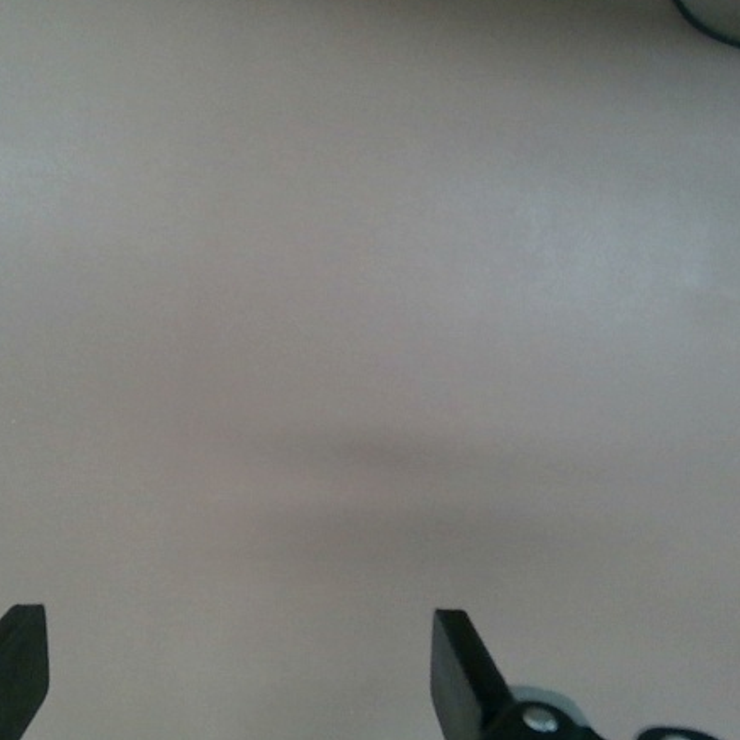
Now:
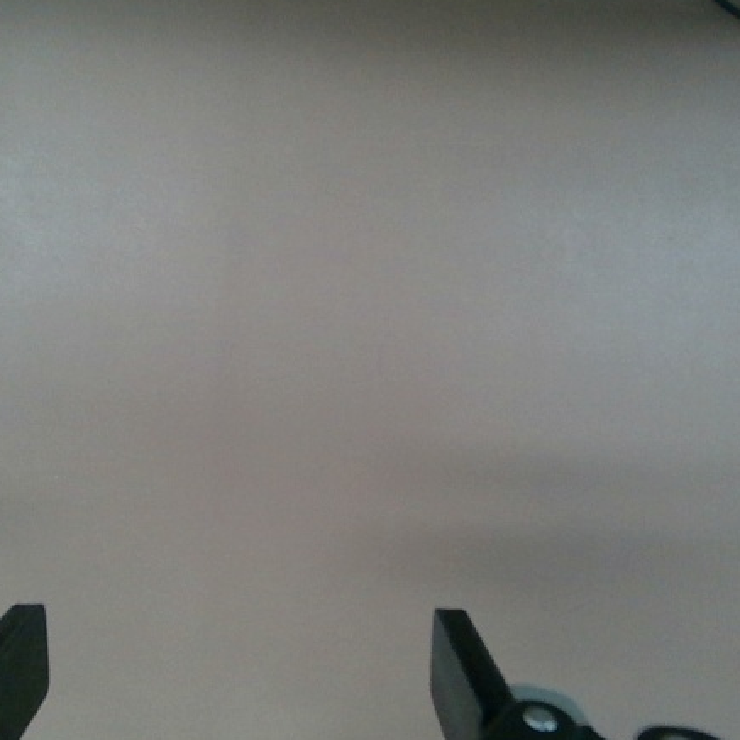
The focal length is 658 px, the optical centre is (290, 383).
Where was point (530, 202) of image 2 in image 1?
[503, 177]
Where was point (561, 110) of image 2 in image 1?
[538, 92]
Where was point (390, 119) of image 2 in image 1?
[380, 81]
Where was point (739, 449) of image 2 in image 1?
[660, 421]
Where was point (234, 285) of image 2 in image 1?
[214, 233]
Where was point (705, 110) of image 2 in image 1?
[661, 109]
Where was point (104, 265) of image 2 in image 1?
[78, 199]
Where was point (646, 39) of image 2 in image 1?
[617, 34]
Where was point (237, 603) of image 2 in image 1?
[196, 553]
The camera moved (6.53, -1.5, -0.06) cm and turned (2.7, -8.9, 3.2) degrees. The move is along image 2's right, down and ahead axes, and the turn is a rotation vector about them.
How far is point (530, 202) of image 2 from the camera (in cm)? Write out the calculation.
Match in image 1: (503, 177)
Lens distortion: small
Corrected for the turn = (503, 177) rotated by (-2.7, 8.9, -3.2) degrees = (607, 184)
Parallax in x = 607 - 530 = 77 px
Pixels from centre = 607 - 290 = 317 px
Depth = (focal length * move right - pixels from centre * move ahead) / parallax = (658 * 6.53 - 317 * (-0.06)) / 77 = (4296.74 - (-19.02)) / 77 = 4315.76 / 77 = 56.0 cm
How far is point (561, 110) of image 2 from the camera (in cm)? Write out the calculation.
Match in image 1: (538, 92)
Lens distortion: small
Corrected for the turn = (538, 92) rotated by (-2.7, 8.9, -3.2) degrees = (639, 92)
Parallax in x = 639 - 561 = 78 px
Pixels from centre = 639 - 290 = 349 px
Depth = (focal length * move right - pixels from centre * move ahead) / parallax = (658 * 6.53 - 349 * (-0.06)) / 78 = (4296.74 - (-20.94)) / 78 = 4317.68 / 78 = 55.4 cm
